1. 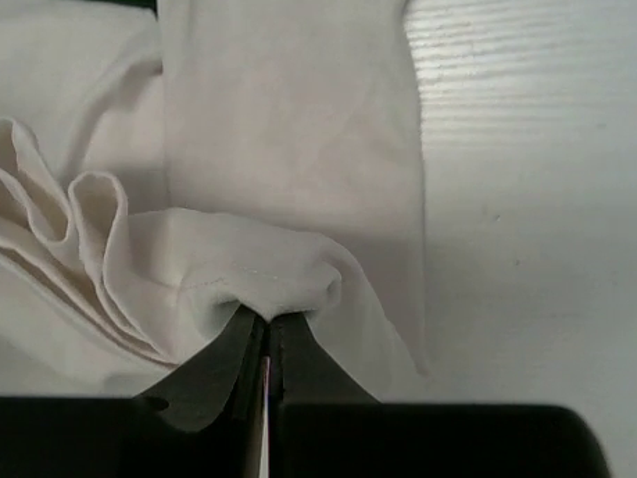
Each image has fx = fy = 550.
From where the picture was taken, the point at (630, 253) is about 9.5 inches away.
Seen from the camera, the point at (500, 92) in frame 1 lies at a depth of 9.5 inches.
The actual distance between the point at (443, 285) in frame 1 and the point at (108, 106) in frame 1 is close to 7.6 inches.
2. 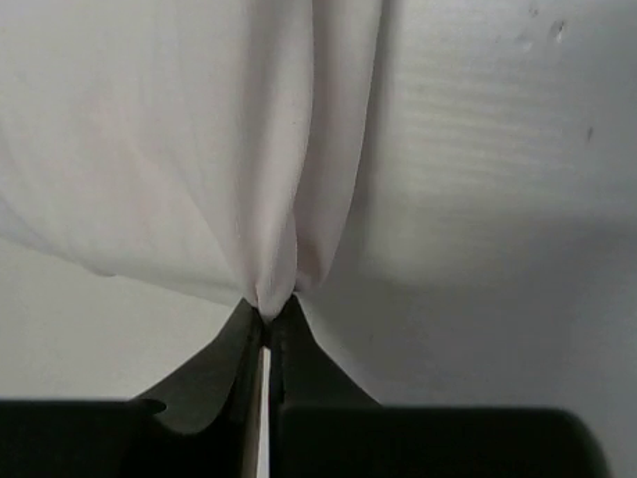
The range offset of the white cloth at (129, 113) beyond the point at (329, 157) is 1.0 inches.
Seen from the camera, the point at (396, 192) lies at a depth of 5.6 inches.
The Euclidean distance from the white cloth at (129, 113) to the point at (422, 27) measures 3.6 inches.
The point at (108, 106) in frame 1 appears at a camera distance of 10.9 inches.
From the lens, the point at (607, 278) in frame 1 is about 9.7 inches away.
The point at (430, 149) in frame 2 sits 5.2 inches from the camera.
